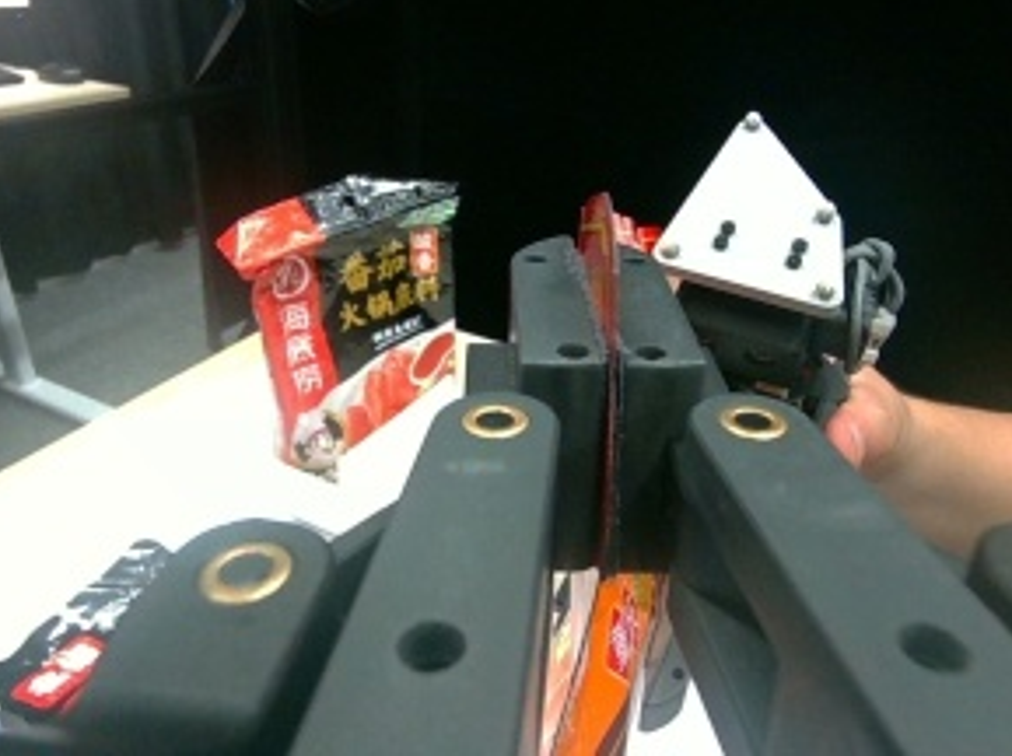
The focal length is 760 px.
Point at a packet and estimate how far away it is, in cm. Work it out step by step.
Pixel: (341, 253)
Opposite edges: (327, 186), (393, 415)
Apparent size = sqrt((393 - 327)**2 + (415 - 186)**2) = 238 px
True size ~ 15.3 cm
Depth = focal length * true size / apparent size = 760 * 15.3 / 238 = 48.9 cm
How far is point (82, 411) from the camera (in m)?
1.721
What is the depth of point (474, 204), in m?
1.219
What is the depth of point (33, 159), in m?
2.182
